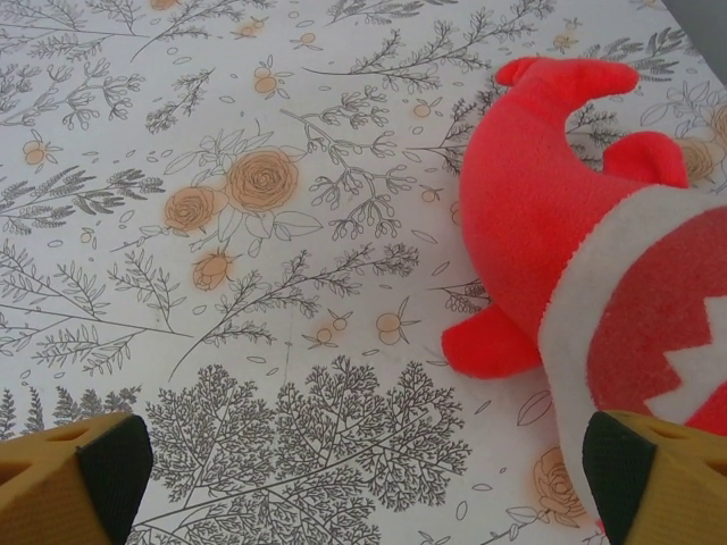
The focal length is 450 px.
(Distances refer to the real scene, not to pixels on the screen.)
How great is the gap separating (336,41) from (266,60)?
45mm

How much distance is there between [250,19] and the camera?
11.24 inches

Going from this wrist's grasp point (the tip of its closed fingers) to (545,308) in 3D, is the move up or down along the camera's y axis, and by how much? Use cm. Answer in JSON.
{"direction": "up", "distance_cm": 2.1}

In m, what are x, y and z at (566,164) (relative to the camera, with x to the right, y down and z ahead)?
(0.079, -0.042, 0.176)

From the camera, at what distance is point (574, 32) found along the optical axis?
0.874ft

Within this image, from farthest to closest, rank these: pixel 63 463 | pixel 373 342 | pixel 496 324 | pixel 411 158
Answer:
pixel 411 158 > pixel 373 342 > pixel 496 324 > pixel 63 463

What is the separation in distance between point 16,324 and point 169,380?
3.47 inches

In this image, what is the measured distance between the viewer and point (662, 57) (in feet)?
0.840

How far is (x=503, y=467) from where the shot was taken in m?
0.187

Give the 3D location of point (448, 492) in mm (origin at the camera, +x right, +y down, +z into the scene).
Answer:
(35, 92, 185)

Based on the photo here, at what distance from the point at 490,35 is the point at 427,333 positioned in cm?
18.8

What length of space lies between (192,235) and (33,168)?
0.361 ft

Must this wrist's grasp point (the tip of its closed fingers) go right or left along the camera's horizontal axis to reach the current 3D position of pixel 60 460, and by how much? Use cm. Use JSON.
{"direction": "left", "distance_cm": 4.9}

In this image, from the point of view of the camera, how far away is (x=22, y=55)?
0.286 metres

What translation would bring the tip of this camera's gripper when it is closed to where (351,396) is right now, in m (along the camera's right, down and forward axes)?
(-0.006, 0.022, 0.107)

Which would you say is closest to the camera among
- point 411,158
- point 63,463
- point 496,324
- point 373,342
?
point 63,463

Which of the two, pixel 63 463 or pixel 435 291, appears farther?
pixel 435 291

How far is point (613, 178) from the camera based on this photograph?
0.161 metres

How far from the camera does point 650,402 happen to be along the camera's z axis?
0.124 m

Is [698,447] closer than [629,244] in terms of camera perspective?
Yes

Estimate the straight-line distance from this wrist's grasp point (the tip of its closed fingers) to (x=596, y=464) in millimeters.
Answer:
47

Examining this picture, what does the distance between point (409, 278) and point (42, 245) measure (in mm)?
195

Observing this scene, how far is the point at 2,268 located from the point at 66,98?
0.112 m

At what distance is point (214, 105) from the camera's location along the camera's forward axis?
26.3cm

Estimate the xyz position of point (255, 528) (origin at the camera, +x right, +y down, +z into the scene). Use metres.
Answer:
(-0.045, 0.107, 0.184)

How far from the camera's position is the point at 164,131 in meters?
0.258

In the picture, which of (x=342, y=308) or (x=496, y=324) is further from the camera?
(x=342, y=308)
